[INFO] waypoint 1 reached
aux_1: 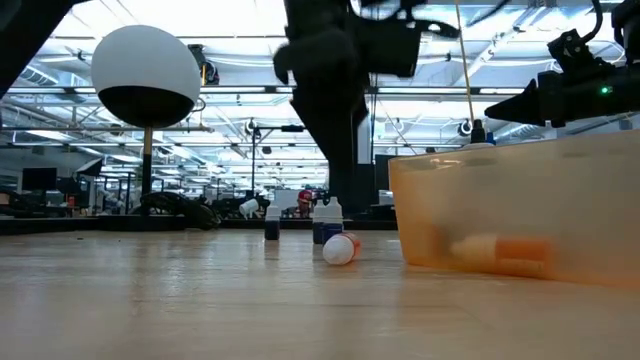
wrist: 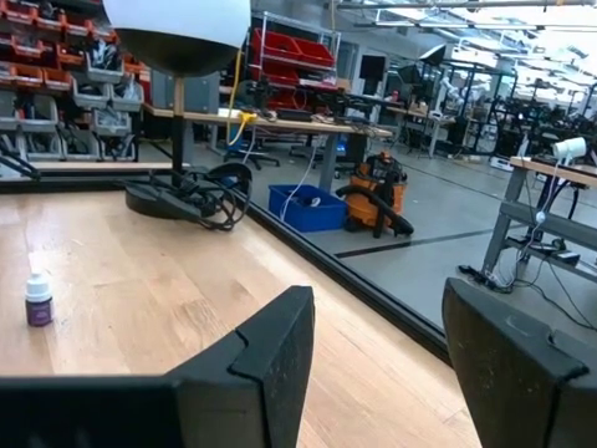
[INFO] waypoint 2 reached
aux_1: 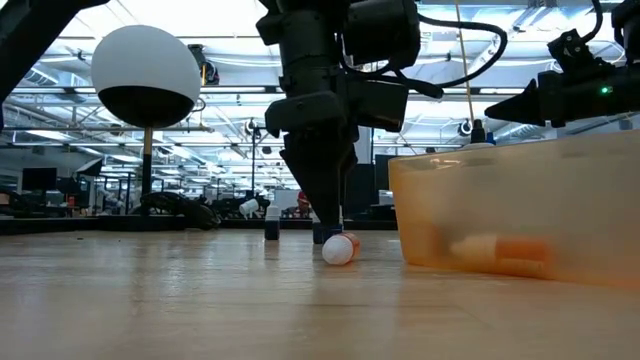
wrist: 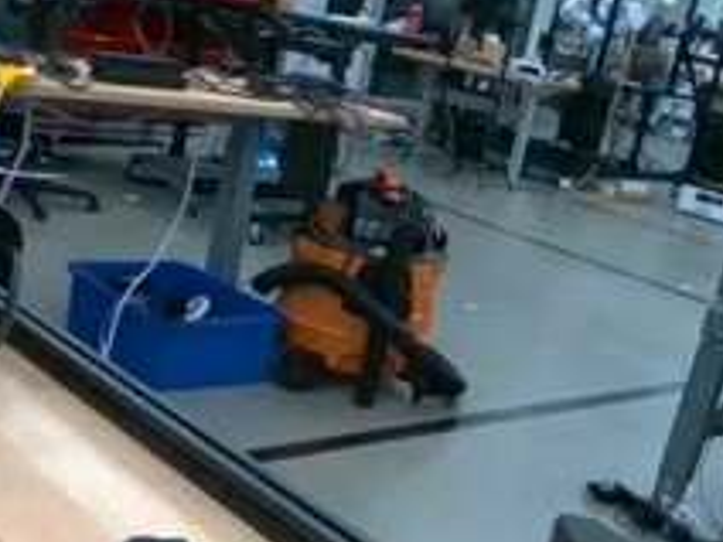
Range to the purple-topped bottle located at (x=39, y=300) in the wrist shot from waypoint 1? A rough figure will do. 14 inches
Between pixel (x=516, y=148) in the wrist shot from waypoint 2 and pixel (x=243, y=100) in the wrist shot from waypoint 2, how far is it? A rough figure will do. 102 inches
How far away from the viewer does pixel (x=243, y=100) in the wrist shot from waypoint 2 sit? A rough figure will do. 108 inches
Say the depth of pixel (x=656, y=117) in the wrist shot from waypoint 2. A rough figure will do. 204 inches
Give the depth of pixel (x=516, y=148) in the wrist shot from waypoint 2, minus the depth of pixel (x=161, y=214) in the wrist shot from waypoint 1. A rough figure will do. 177 inches
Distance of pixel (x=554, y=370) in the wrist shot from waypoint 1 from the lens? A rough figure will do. 2 inches
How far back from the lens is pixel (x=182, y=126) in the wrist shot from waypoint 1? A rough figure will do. 25 inches
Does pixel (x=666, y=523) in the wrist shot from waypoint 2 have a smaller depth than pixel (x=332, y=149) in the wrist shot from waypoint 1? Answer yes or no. yes
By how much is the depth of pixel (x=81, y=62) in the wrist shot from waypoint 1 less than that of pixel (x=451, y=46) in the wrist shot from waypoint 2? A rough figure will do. 118 inches
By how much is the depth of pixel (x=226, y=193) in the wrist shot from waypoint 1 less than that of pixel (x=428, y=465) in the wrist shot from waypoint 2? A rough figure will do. 78 inches
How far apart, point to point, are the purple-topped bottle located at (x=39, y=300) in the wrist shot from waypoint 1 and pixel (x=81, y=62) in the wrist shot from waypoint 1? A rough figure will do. 79 inches
